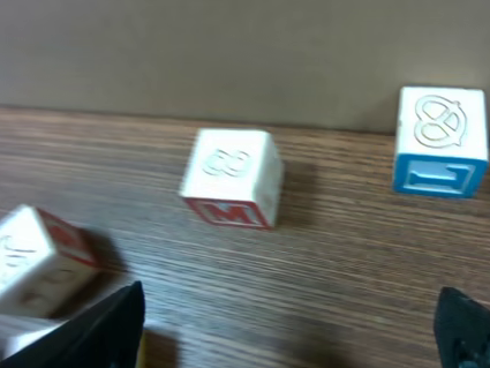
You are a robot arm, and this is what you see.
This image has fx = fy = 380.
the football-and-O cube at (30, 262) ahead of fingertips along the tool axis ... 3.9 centimeters
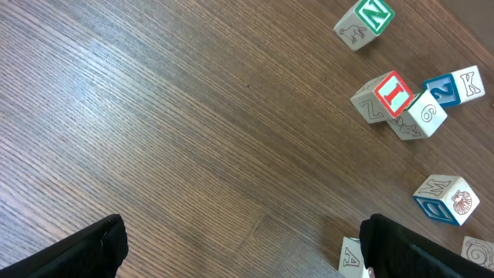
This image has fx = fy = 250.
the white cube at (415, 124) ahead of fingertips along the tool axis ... 12.3 centimeters
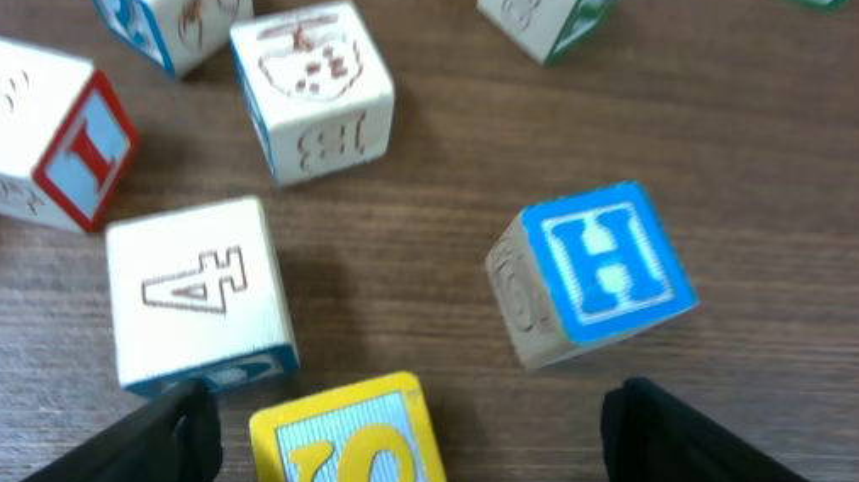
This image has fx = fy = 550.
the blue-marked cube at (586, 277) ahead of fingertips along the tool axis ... 2.3 centimeters
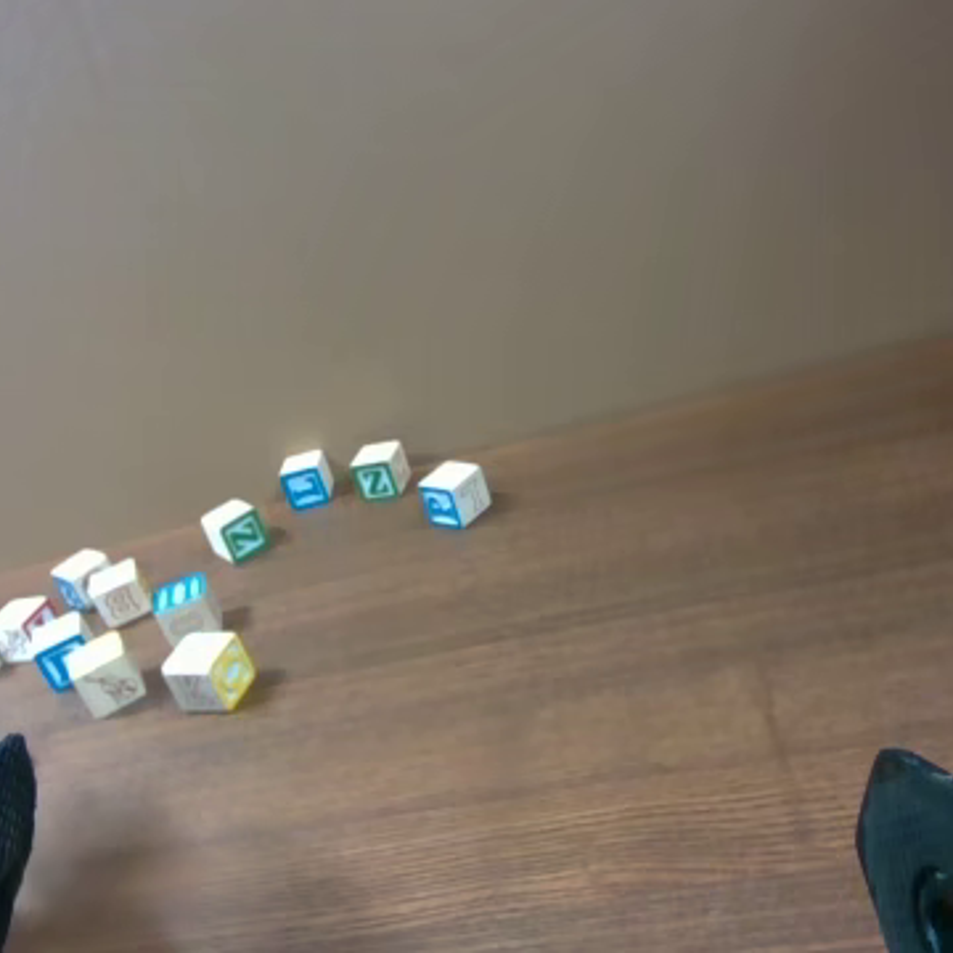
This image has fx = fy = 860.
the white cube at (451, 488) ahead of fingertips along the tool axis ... 40.4 centimeters
